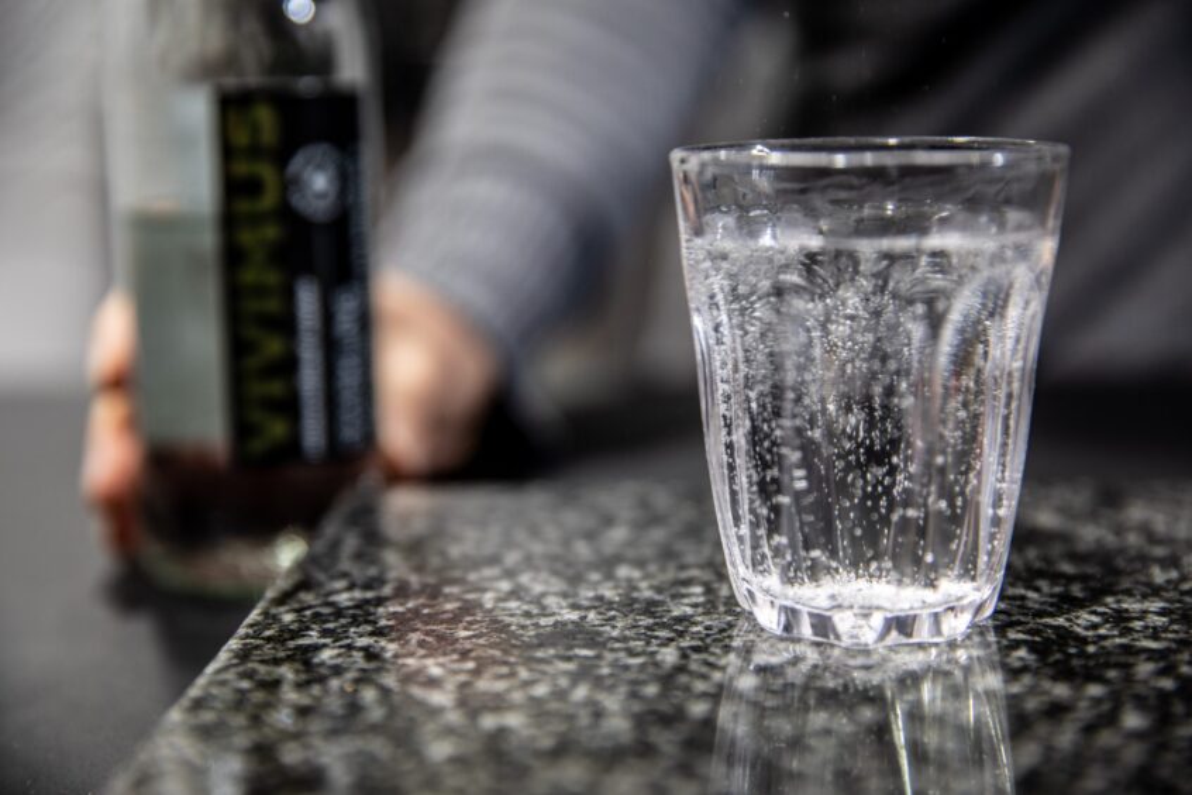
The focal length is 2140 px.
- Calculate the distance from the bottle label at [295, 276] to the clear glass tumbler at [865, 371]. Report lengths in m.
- 0.199 m
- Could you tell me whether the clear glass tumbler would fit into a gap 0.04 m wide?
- No
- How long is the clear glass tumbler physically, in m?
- 0.095 m
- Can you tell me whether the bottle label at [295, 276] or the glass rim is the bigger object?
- The bottle label
